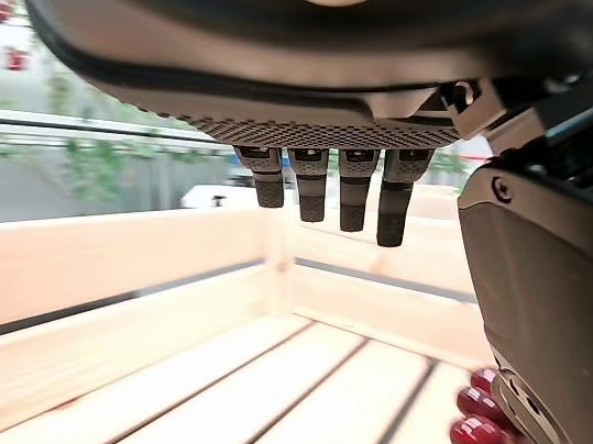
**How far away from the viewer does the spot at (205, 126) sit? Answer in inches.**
2.8

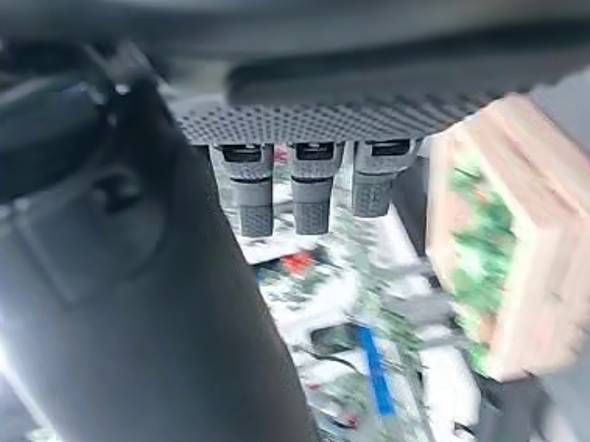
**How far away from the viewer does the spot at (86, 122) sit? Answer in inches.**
2.1

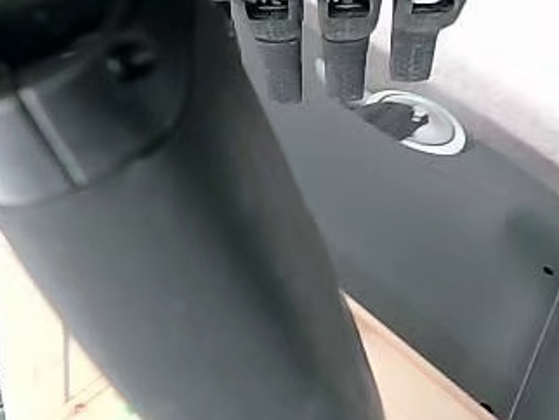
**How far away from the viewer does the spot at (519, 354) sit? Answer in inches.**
17.2

